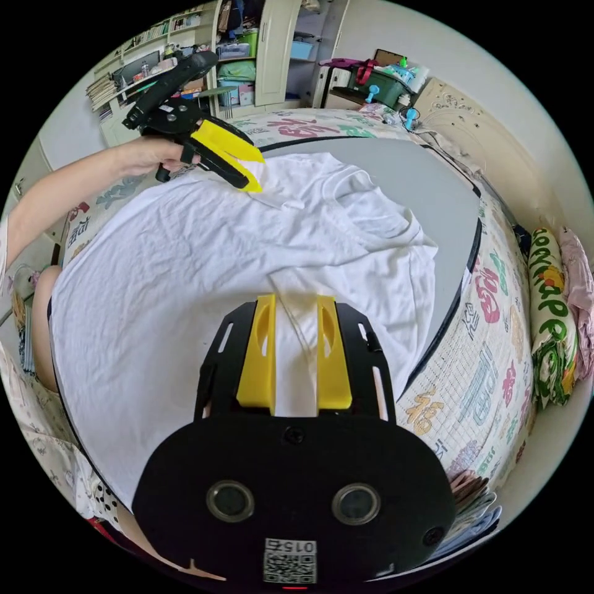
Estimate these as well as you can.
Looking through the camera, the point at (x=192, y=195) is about 243 mm away.
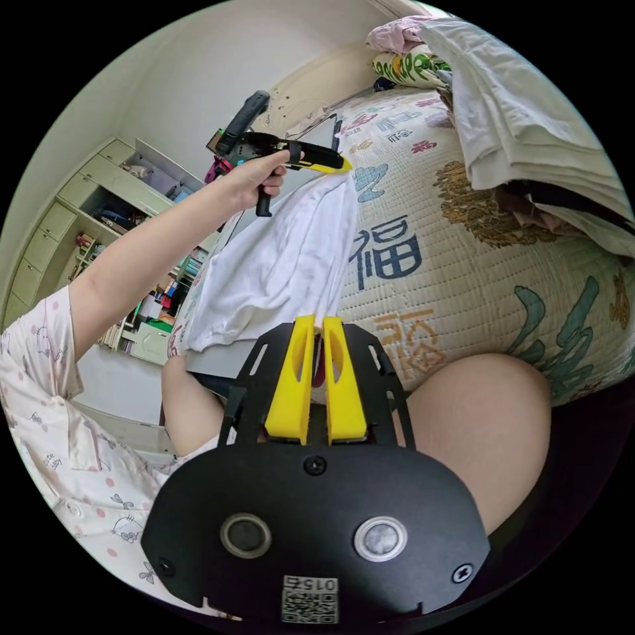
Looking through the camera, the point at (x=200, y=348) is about 387 mm away.
